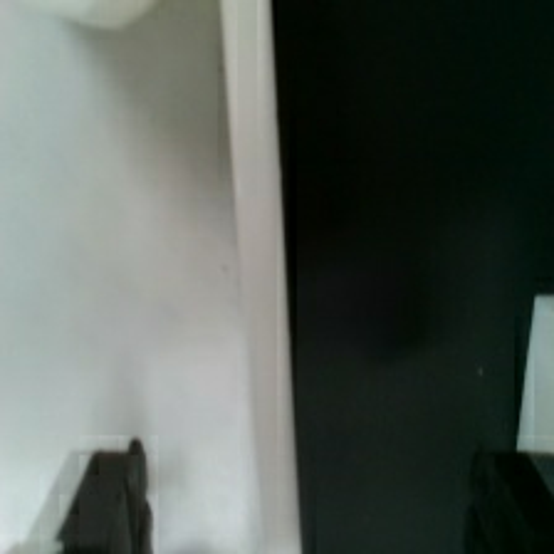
Any idea how far the surface at (367, 55) is from the surface at (426, 161)? Answer in a sentence. Measured point to point, the surface at (367, 55) and the surface at (426, 161) are 2 centimeters apart.
How much distance separates the camera from the surface at (426, 161)? Answer in a sentence. The surface at (426, 161) sits 10 centimeters from the camera.
For this image, is the surface at (312, 298) less than 7.1 centimeters away from the camera? Yes or no? No.
depth from camera for the surface at (367, 55)
Answer in a sentence. The camera is separated from the surface at (367, 55) by 9 centimeters.
What depth does the camera see the surface at (466, 283) at? Answer in a sentence. The surface at (466, 283) is at a depth of 10 centimeters.
The surface at (95, 70) is how far from the camera? Answer in a sentence. The estimated depth of the surface at (95, 70) from the camera is 8 centimeters.
How distant is the surface at (312, 298) from the surface at (95, 70)? Answer in a sentence. The surface at (312, 298) lies at a distance from the surface at (95, 70) of about 6 centimeters.
What's the camera's distance to the surface at (33, 394)? Answer in a sentence. Seen from the camera, the surface at (33, 394) lies at a depth of 9 centimeters.
